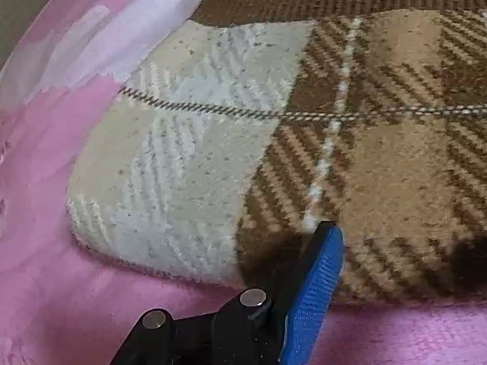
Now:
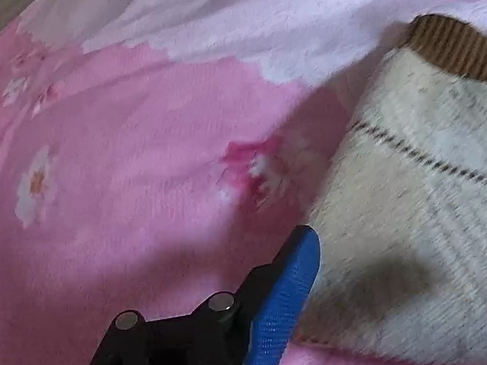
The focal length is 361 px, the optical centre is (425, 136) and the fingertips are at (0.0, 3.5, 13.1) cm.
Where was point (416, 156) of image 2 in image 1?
[154, 104]
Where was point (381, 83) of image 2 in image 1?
[152, 55]
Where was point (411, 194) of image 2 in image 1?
[138, 133]
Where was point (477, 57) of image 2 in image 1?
[247, 3]
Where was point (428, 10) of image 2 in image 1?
out of view
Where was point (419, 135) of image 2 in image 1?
[165, 88]
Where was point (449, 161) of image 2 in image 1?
[179, 101]
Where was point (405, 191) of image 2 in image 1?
[134, 132]
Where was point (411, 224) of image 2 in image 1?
[135, 155]
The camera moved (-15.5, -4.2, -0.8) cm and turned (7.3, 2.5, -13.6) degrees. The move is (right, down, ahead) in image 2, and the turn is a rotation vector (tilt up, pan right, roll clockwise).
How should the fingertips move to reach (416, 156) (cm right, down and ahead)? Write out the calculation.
In image 1: (154, 104)
Lens distortion: too large to triangulate
Depth ≈ 17.3 cm
Right of the camera = (x - centre x) * depth / focal length = (416 - 425) * 17.3 / 361 = -0.4 cm
Down from the camera = (y - centre y) * depth / focal length = (156 - 136) * 17.3 / 361 = 1.0 cm
From the fingertips = (right, down, depth) - fingertips = (-0.4, 1.0, 17.3) - (0.0, 3.5, 13.1) = (-0.4, -2.5, 4.2) cm
Would the fingertips close on that exact spot? no
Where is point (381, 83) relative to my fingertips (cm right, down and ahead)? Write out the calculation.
In image 1: (152, 55)
Lens distortion: too large to triangulate
Depth ≈ 19.8 cm
Right of the camera = (x - centre x) * depth / focal length = (381 - 425) * 19.8 / 361 = -2.4 cm
Down from the camera = (y - centre y) * depth / focal length = (83 - 136) * 19.8 / 361 = -2.9 cm
From the fingertips = (right, down, depth) - fingertips = (-2.4, -2.9, 19.8) - (0.0, 3.5, 13.1) = (-2.4, -6.4, 6.7) cm
Would the fingertips close on that exact spot? no
